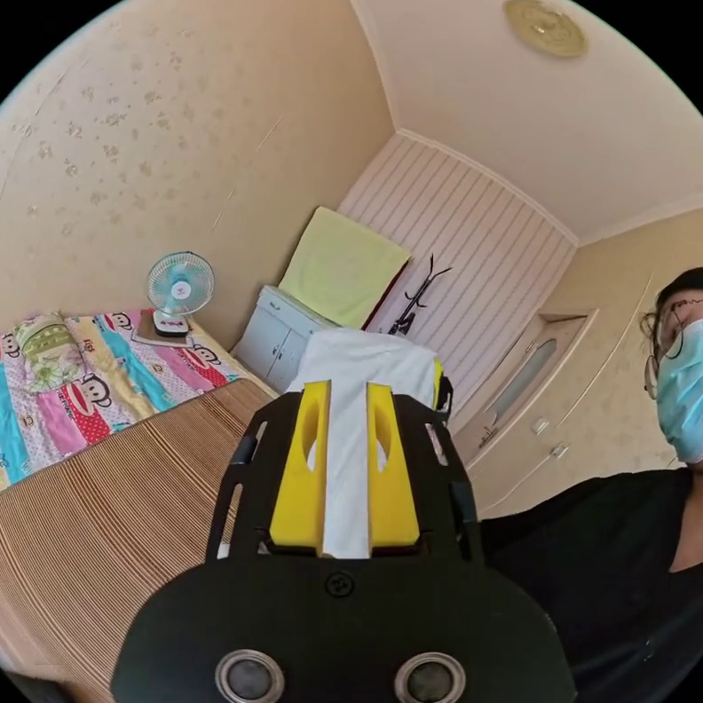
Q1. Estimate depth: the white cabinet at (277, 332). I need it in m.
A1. 2.053 m.

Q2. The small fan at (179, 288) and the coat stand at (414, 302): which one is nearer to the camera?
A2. The small fan.

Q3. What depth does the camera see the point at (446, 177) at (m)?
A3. 2.075 m.

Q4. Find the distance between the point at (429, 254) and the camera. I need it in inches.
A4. 84.6 in.

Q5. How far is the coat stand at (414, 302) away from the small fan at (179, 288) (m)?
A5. 1.696 m.

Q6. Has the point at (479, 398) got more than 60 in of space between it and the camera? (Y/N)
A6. Y.

